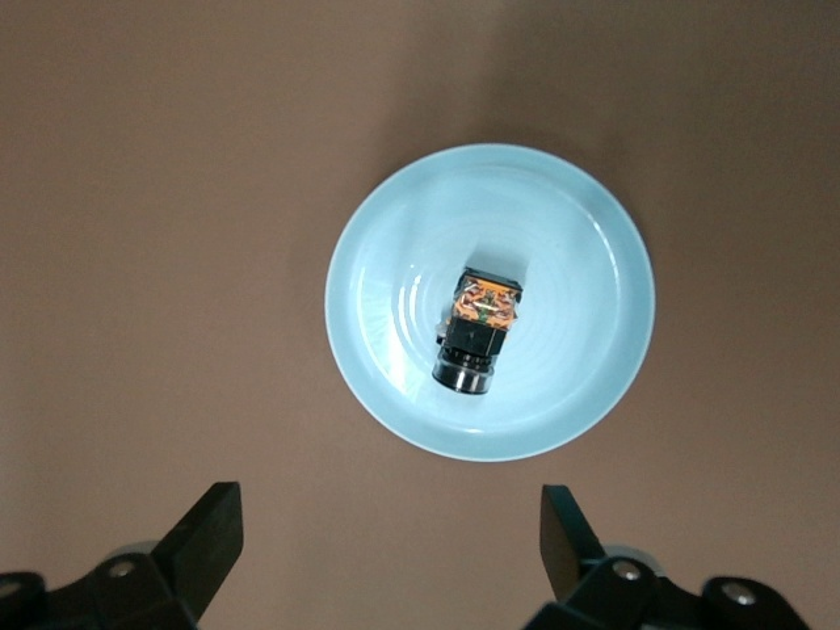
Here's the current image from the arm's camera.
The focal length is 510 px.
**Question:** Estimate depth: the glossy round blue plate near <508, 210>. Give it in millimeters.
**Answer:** 285 mm.

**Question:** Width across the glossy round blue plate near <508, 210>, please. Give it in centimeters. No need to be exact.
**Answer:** 19 cm.

